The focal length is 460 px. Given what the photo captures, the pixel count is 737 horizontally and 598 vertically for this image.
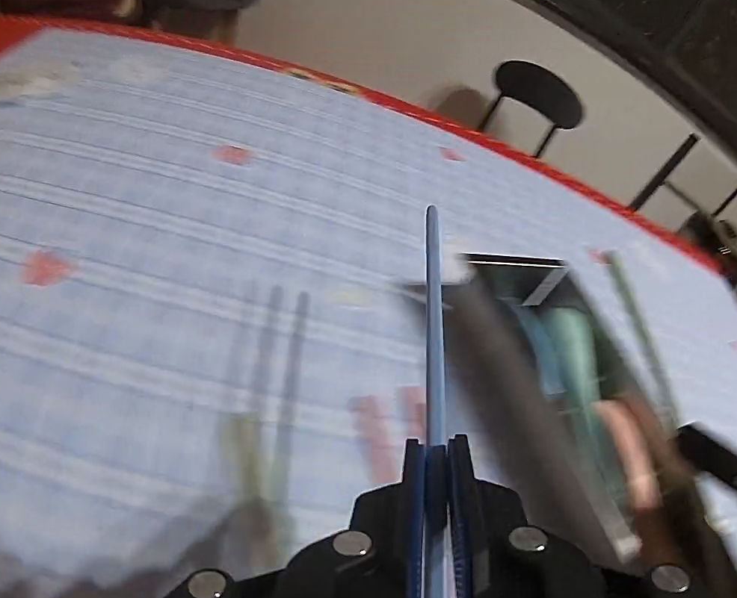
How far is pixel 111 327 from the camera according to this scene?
196mm

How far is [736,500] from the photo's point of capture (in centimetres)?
27.0

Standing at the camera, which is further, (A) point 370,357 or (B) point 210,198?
(B) point 210,198

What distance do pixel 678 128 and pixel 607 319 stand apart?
127.9cm

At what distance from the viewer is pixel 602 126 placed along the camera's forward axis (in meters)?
1.215

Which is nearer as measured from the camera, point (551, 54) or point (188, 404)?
point (188, 404)

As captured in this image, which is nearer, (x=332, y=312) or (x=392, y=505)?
(x=392, y=505)

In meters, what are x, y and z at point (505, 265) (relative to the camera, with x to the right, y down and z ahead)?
(0.085, -0.022, 0.277)

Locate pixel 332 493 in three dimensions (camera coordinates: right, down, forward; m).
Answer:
(-0.017, 0.082, 0.183)

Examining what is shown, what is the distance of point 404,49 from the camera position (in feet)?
3.609

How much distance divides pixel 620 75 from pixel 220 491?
141.7cm

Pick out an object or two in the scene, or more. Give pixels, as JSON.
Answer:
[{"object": "blue chopstick", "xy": [434, 325]}]

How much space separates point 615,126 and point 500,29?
0.485 m

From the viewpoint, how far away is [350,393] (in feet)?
0.728

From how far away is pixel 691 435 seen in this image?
0.167 meters

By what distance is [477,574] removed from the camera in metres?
0.068

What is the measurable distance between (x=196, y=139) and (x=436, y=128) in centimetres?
27.5

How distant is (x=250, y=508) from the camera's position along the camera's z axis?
167 millimetres
